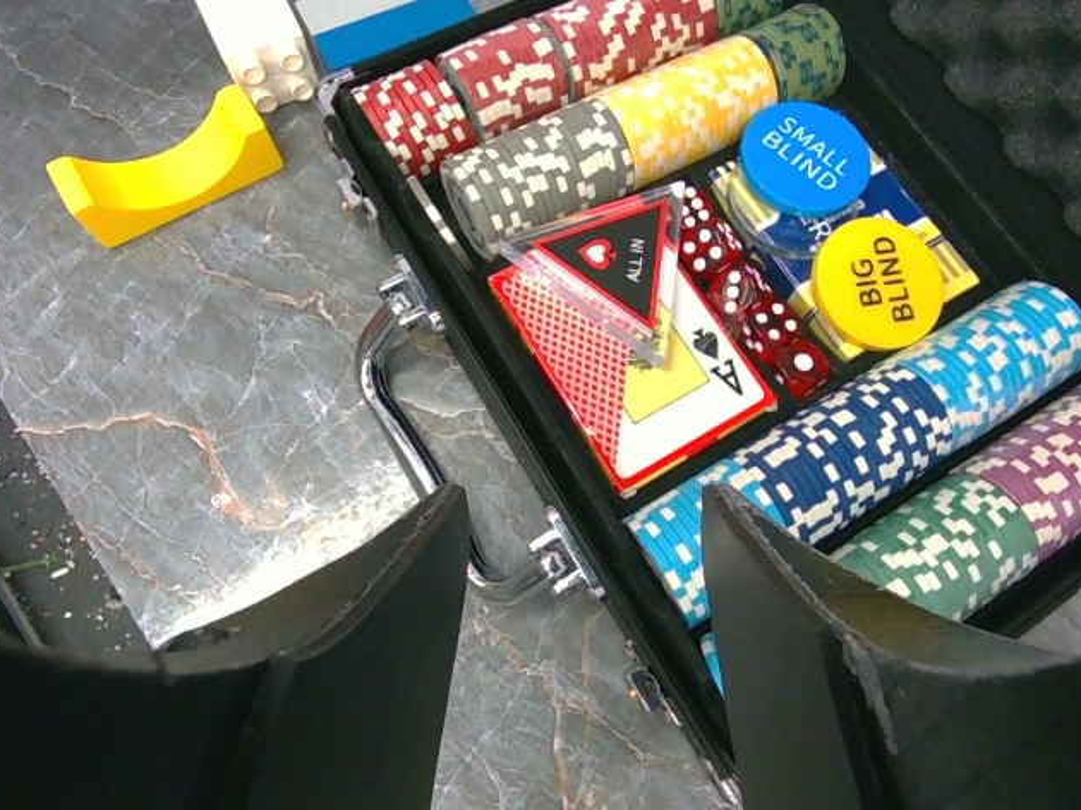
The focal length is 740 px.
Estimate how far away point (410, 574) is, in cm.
10.1
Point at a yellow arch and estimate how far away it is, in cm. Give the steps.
Position in the image: (127, 196)
Edge pixels: (68, 210), (262, 123)
Size in pixels = √((262 - 68)² + (210 - 123)²) = 213 px
True size ≈ 7.5 cm
Depth = focal length × true size / size in pixels = 740 × 7.5 / 213 = 26.1 cm
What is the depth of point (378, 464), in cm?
26.7
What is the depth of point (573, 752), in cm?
24.2
